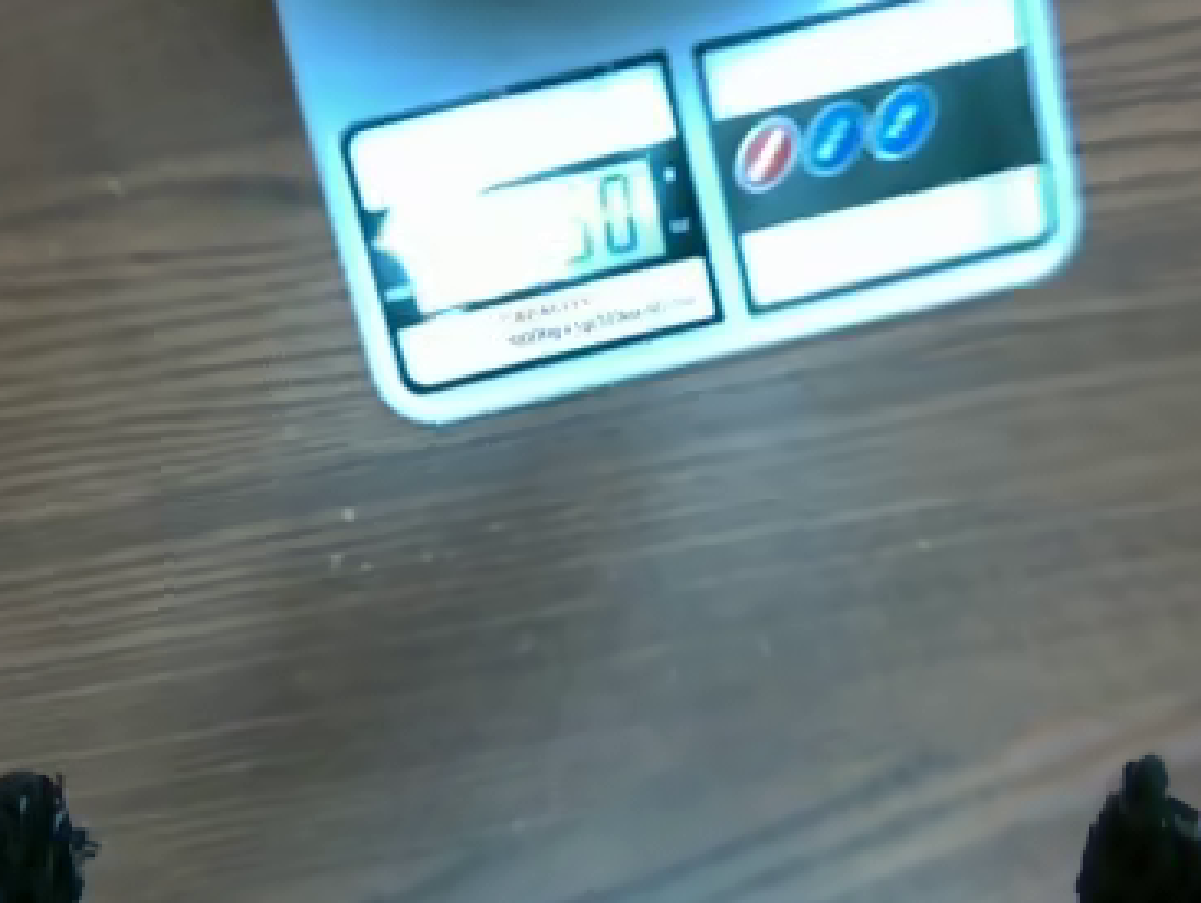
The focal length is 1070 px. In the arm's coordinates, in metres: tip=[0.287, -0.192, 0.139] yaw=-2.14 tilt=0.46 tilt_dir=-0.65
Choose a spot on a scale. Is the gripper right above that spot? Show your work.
Scale: pixel (684, 103)
Spot straight below the gripper: (567, 614)
Gap right in the picture ≈ 0.022 m
Gap up in the picture ≈ 0.107 m
Picture right, in the arm's axes = (cos(yaw), sin(yaw)) = (cos(-2.14), sin(-2.14)) = (-0.539, -0.842)
Picture up, in the arm's axes = (-sin(yaw), cos(yaw)) = (0.842, -0.539)
Move = gap right * picture right + gap up * picture up = 0.022 * (-0.539, -0.842) + 0.107 * (0.842, -0.539) = (0.078, -0.076) m
Goal = tip + move = (0.287, -0.192) + (0.078, -0.076) = (0.365, -0.268) m
Distance to move = sqrt(0.078^2 + (-0.076)^2) = 0.109 m
Lined up (within 0.02 m)? 0.109 >= 0.02, so no
